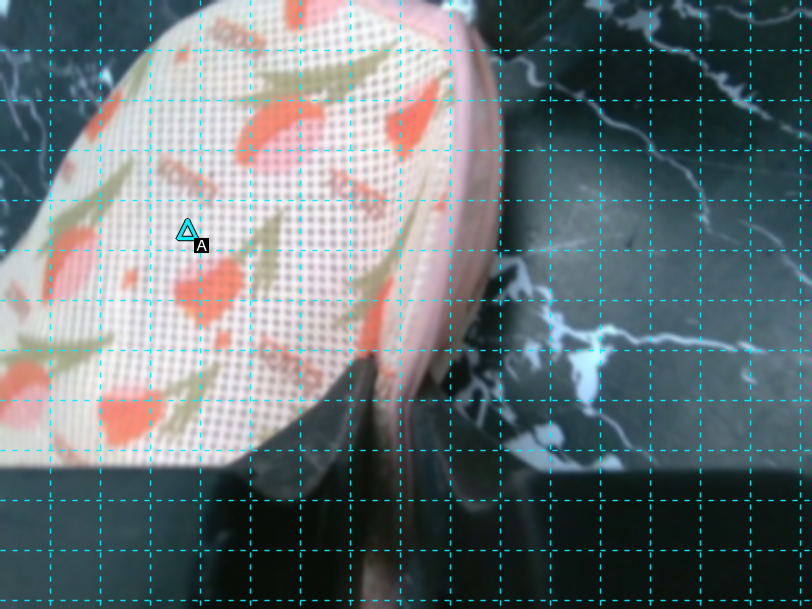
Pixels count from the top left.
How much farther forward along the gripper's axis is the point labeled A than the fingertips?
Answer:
4.3 cm
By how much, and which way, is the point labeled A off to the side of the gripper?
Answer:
6.2 cm left
